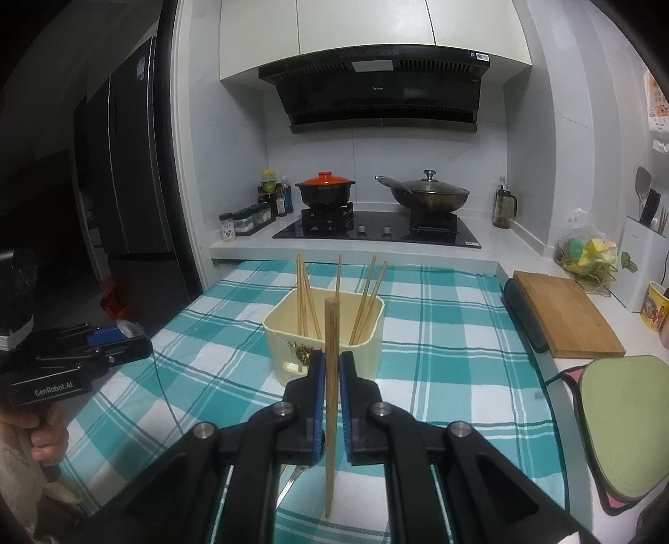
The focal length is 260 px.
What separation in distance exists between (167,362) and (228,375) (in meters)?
0.16

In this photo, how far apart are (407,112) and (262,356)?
108.5 centimetres

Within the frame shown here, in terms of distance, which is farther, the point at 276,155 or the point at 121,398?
the point at 276,155

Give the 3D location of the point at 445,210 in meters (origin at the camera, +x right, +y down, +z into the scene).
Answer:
(0.411, -0.283, 0.824)

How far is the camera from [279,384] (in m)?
0.41

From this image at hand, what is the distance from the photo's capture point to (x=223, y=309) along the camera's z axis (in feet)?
2.06

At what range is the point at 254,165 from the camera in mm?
1139

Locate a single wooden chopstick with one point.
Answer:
[330, 401]

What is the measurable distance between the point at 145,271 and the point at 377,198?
4.061ft

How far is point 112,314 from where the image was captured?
134.9 cm

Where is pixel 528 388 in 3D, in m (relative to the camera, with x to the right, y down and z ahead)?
(0.342, 0.171, 0.320)

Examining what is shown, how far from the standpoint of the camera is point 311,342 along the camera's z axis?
321 mm

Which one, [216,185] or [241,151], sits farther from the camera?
[241,151]

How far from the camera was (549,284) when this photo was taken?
45.9 centimetres

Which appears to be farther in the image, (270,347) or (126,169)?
(126,169)

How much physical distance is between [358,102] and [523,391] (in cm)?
113.5

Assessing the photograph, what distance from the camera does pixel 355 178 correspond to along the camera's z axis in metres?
1.19

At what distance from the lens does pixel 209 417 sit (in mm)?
341
